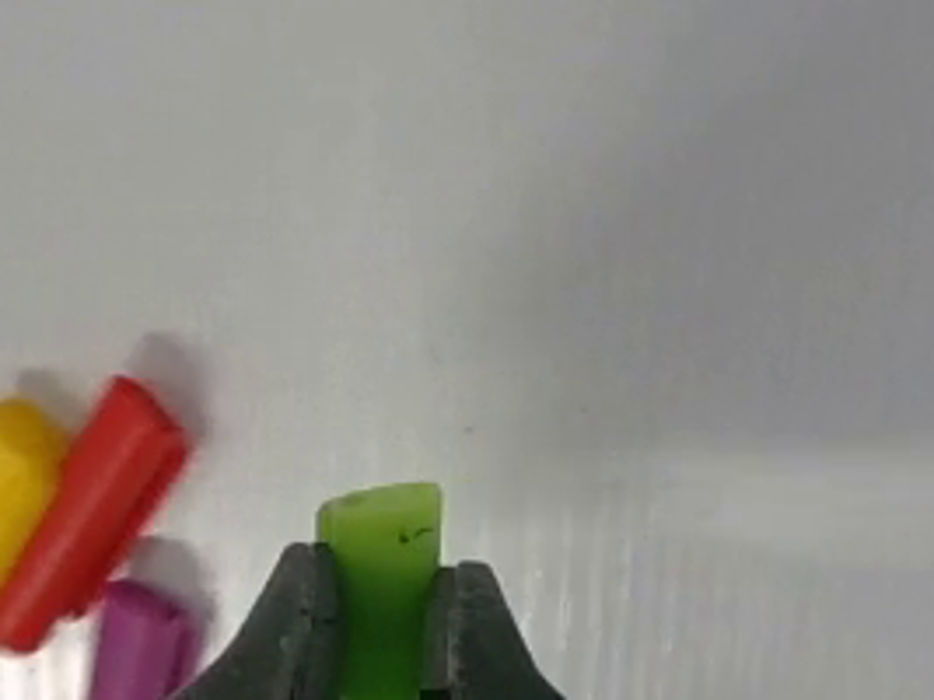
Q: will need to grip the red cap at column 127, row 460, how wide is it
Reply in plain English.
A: roughly 0.5 inches
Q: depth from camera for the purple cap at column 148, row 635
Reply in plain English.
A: 7.5 inches or so.
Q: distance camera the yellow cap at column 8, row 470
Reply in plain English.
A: Close to 7.2 inches.
